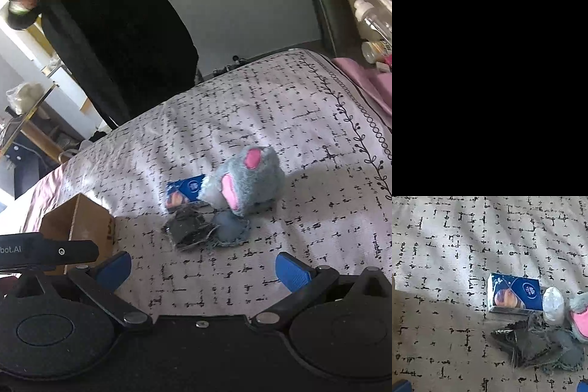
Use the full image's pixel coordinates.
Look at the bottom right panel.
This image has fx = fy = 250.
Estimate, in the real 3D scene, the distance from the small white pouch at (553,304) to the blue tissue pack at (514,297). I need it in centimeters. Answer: It's about 5.1 cm.
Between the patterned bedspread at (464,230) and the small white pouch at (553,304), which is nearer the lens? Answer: The small white pouch.
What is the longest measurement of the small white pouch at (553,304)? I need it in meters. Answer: My estimate is 0.053 m.
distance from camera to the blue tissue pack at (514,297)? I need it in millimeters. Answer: The camera is 325 mm from the blue tissue pack at (514,297).
